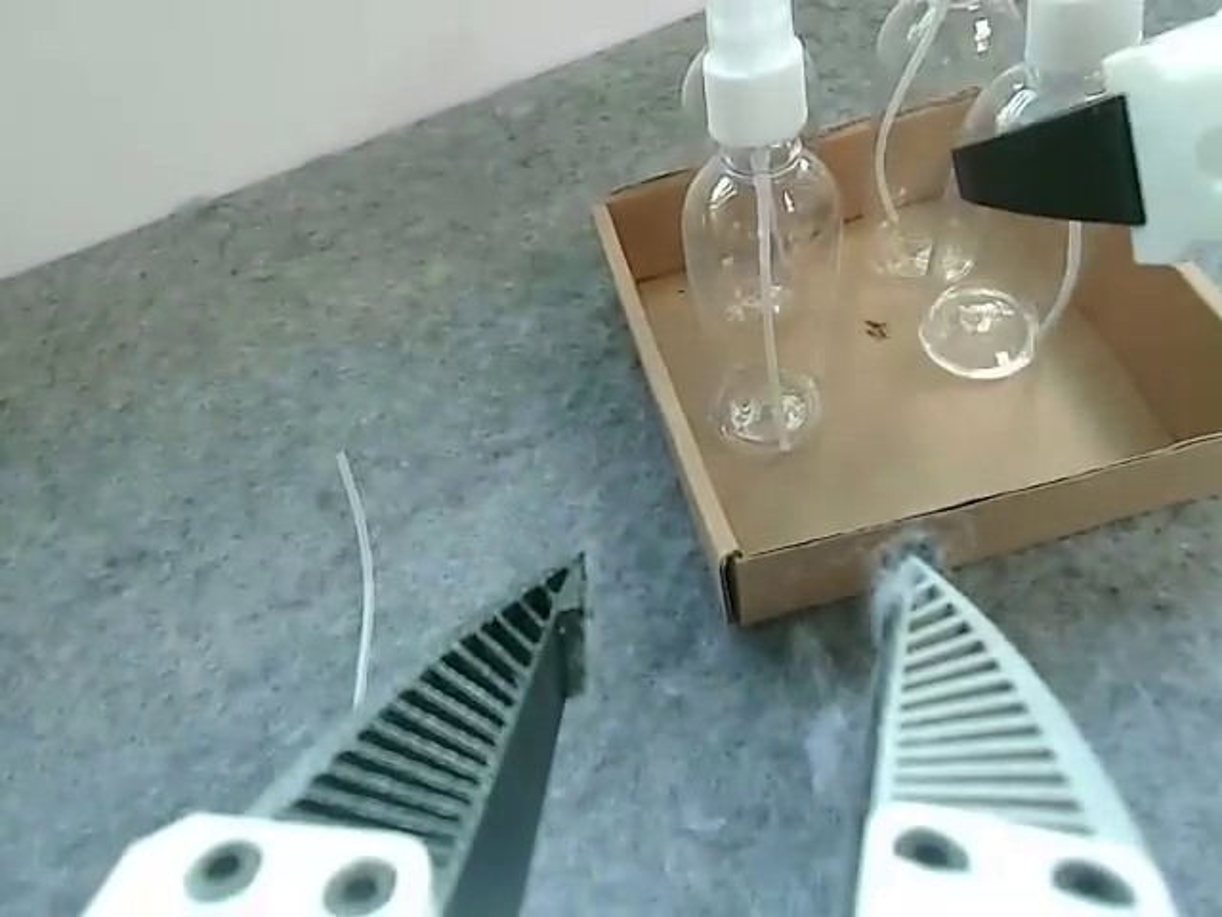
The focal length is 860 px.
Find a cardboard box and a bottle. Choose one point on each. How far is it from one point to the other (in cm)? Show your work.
Cardboard box: at (1100, 434), depth ≈ 26.0 cm
Bottle: at (760, 205), depth ≈ 21.1 cm
Difference across the image ≈ 12.3 cm
Depth difference = 26.0 − 21.1 = 4.9 cm
Total distance = √(difference across the image² + depth difference²) = √(12.3² + 4.9²) = 13.2 cm
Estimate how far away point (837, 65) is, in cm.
39.3
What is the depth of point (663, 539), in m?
0.27
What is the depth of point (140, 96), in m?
0.38
